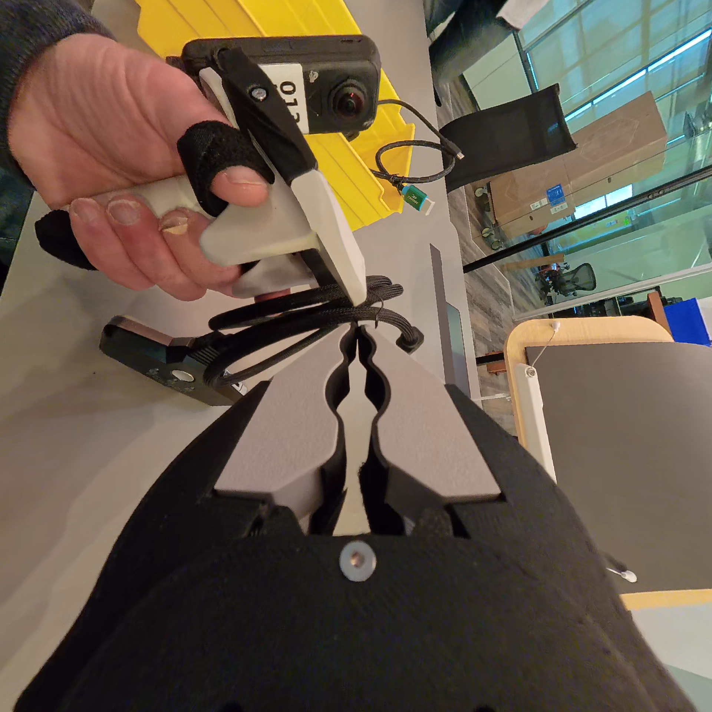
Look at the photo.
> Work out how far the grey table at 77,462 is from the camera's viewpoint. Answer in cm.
Roughly 18.6 centimeters
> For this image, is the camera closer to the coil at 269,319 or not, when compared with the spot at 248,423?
Nope
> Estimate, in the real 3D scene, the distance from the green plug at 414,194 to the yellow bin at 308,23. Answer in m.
Roughly 0.260 meters
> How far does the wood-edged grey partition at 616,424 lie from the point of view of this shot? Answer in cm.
Roughly 37.2 centimeters
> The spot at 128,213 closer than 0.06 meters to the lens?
Nope
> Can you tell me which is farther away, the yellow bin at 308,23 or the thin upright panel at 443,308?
The thin upright panel
